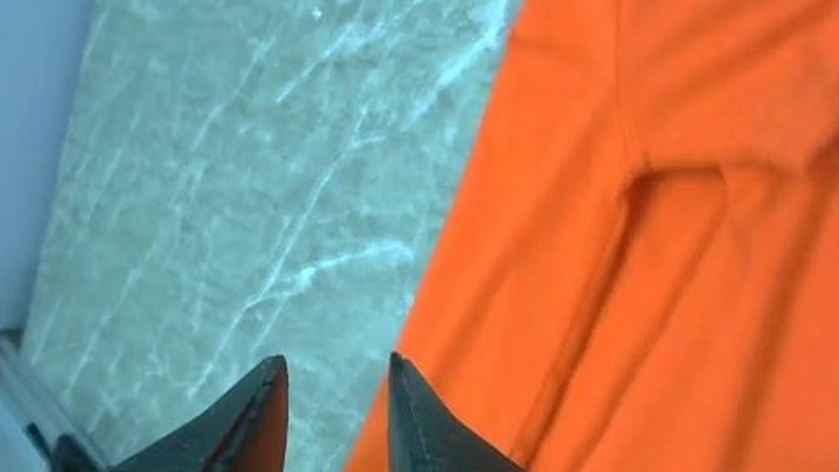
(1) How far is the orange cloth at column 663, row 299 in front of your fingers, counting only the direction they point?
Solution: About 4.3 in.
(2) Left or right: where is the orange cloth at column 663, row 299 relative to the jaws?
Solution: Right.
